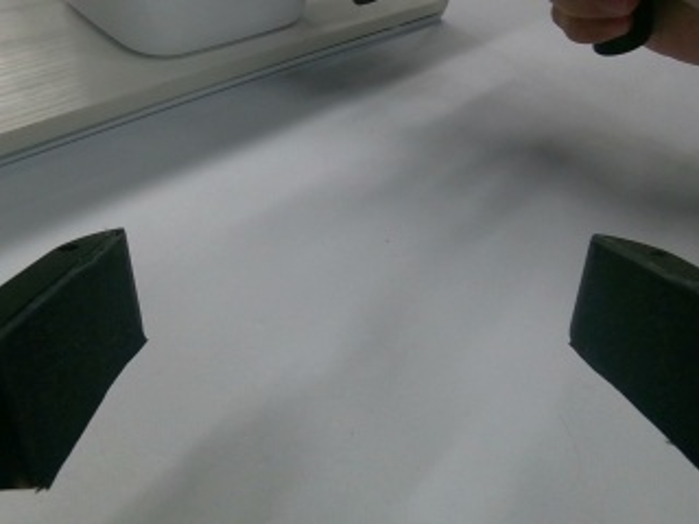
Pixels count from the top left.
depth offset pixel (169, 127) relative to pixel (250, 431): 8.3 centimeters
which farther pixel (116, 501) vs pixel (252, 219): pixel (252, 219)
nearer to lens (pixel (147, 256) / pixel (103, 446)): pixel (103, 446)
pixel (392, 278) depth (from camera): 18.9 centimeters
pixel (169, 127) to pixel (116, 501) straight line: 16.5 centimeters
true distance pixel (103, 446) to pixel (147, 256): 7.0 centimeters
